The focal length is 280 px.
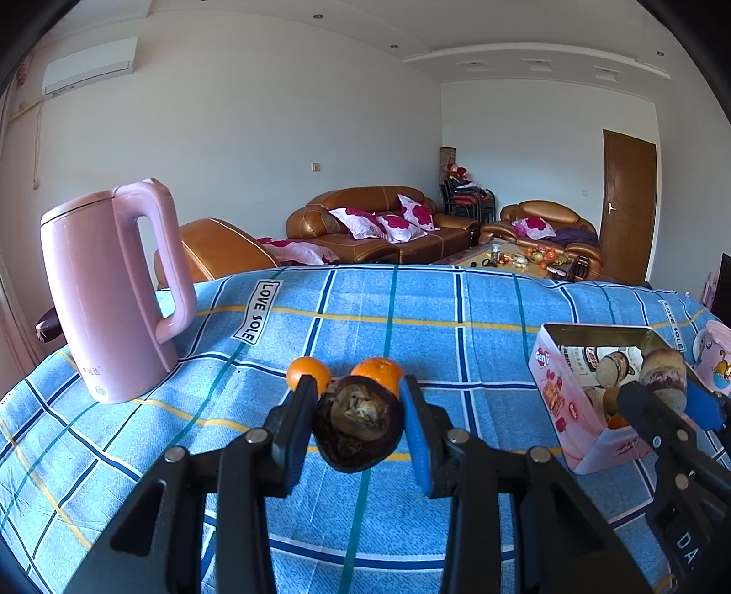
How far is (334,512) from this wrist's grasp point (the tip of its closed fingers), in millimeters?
88

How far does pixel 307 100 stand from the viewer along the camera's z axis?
2.091 meters

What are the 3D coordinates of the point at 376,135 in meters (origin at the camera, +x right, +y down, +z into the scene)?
(0.229, -2.098, 2.824)

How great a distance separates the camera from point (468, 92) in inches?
121.99

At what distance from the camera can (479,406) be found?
0.691 ft

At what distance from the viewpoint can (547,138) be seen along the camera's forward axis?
266.4cm

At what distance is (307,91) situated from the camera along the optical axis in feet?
6.701

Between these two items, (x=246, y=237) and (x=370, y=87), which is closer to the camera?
(x=246, y=237)

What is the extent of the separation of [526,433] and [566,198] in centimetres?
416.2

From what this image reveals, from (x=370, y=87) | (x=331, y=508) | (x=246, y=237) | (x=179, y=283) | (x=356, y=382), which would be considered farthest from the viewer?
(x=370, y=87)

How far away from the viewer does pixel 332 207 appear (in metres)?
2.399

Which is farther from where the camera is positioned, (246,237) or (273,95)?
(273,95)

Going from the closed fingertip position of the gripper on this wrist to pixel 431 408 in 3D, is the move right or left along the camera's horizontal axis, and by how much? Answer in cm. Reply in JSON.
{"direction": "right", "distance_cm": 2.7}

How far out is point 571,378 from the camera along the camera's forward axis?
0.165 meters

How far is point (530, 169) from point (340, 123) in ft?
8.864

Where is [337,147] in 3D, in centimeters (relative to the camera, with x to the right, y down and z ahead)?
(-20.1, -169.8, 252.3)

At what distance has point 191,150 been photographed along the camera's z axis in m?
1.574

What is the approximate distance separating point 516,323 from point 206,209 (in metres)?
2.219

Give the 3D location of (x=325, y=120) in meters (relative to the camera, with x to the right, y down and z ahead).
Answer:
(-0.318, -1.915, 2.307)

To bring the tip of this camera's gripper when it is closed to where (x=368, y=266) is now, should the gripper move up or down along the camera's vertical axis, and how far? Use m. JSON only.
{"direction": "up", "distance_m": 0.093}

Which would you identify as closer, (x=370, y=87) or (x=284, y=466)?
(x=284, y=466)

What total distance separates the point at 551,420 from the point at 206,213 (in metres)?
2.303

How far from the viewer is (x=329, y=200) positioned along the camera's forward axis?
7.938 ft

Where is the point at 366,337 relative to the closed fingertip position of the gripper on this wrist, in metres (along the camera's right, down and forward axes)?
(0.009, -0.009, 0.160)

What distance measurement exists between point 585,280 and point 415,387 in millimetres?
3251

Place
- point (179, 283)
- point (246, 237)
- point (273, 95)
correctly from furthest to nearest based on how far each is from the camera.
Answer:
point (273, 95)
point (246, 237)
point (179, 283)

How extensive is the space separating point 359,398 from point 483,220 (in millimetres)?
3999
